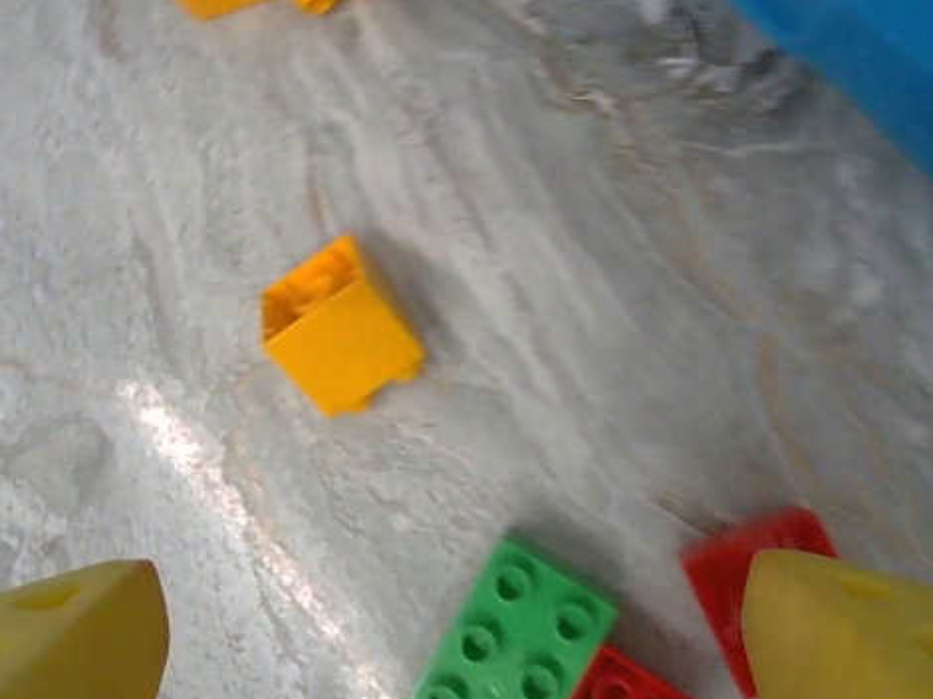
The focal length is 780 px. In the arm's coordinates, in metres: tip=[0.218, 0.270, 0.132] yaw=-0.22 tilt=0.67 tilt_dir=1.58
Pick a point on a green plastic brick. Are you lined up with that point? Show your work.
Green plastic brick: pixel (513, 658)
Going straight down, the gripper lands at: (532, 524)
Offset right in the picture: about -0.005 m
Offset up in the picture: about -0.029 m
Picture right, in the arm's axes = (cos(yaw), sin(yaw)) = (cos(-0.22), sin(-0.22)) = (0.976, -0.218)
Picture up, in the arm's axes = (-sin(yaw), cos(yaw)) = (0.218, 0.976)
Move = offset right * picture right + offset up * picture up = -0.005 * (0.976, -0.218) + (-0.029) * (0.218, 0.976) = (-0.011, -0.027) m
New position = tip + move = (0.218, 0.270) + (-0.011, -0.027) = (0.207, 0.243) m
Length of the move = sqrt((-0.011)^2 + (-0.027)^2) = 0.029 m
Lined up (within 0.02 m)? 0.029 >= 0.02, so no
